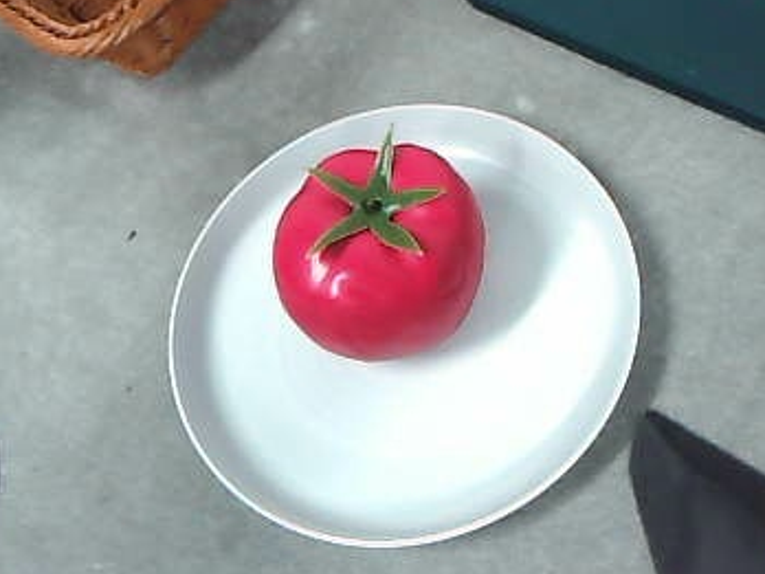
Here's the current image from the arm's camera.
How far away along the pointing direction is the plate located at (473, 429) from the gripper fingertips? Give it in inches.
8.1 inches
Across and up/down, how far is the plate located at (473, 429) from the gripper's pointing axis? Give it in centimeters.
5.8 centimeters to the right and 13.5 centimeters down
